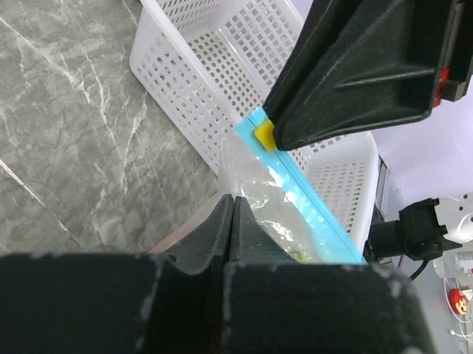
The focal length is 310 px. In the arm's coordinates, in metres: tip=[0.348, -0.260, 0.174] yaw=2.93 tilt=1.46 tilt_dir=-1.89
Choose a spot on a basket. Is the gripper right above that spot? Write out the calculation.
Basket: pixel (216, 35)
Spot straight below the gripper: (106, 260)
Offset right in the image: about 0.071 m
Offset up in the image: about 0.332 m
Image right, in the arm's axes = (cos(yaw), sin(yaw)) = (cos(2.93), sin(2.93)) = (-0.978, 0.210)
Image up, in the arm's axes = (-sin(yaw), cos(yaw)) = (-0.210, -0.978)
Move = offset right * image right + offset up * image up = 0.071 * (-0.978, 0.210) + 0.332 * (-0.210, -0.978) = (-0.139, -0.310) m
Target = tip + move = (0.348, -0.260) + (-0.139, -0.310) = (0.209, -0.570) m
Distance to move = sqrt((-0.139)^2 + (-0.310)^2) = 0.340 m
Lined up (within 0.02 m)? 0.340 >= 0.02, so no
